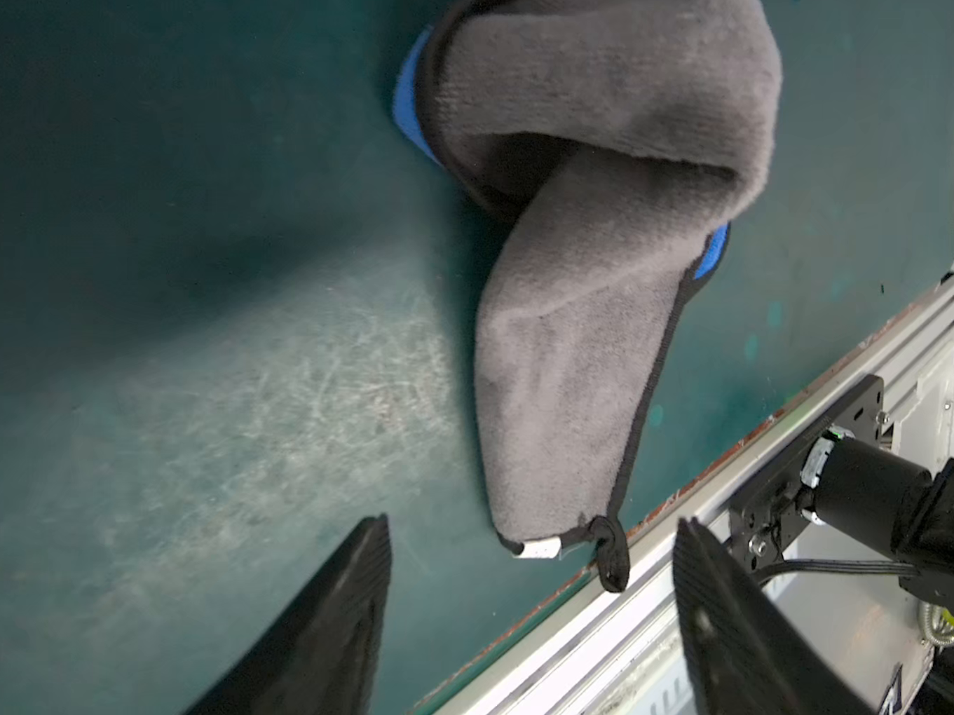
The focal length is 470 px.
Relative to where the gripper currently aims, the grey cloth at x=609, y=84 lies 19 millimetres right and 76 millimetres up.
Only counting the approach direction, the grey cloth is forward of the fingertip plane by 74 millimetres.
